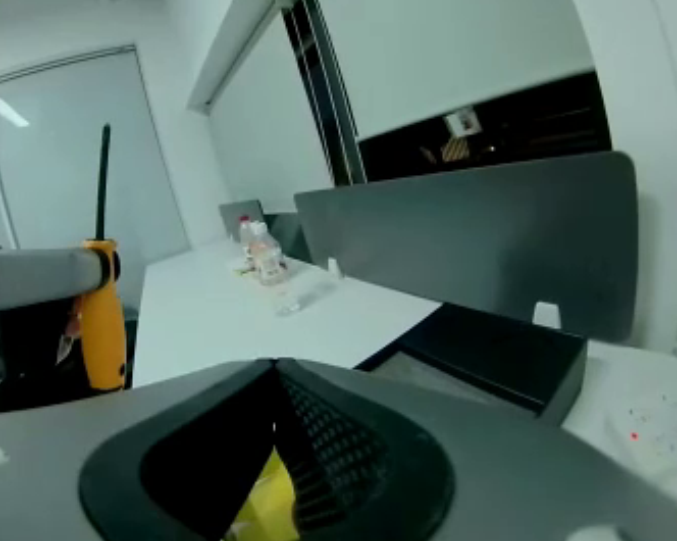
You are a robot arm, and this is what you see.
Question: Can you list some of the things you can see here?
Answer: Orange-handled tool, plastic bottles, white table, grey divider panel, window blinds

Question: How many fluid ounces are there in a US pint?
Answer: There are 16 US fluid ounces in a US pint.

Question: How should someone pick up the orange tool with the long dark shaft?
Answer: By its orange handle

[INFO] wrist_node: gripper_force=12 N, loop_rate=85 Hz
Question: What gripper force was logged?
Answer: 12 N

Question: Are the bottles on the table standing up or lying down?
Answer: The bottles towards the far end of the table are standing upright.

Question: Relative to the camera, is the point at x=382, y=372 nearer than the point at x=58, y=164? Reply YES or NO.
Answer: YES

